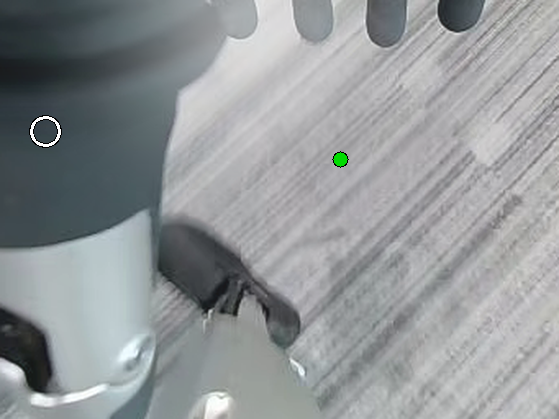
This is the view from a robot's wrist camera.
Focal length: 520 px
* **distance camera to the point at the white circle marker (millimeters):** 47
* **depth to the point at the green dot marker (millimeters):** 610
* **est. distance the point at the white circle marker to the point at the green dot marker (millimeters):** 574
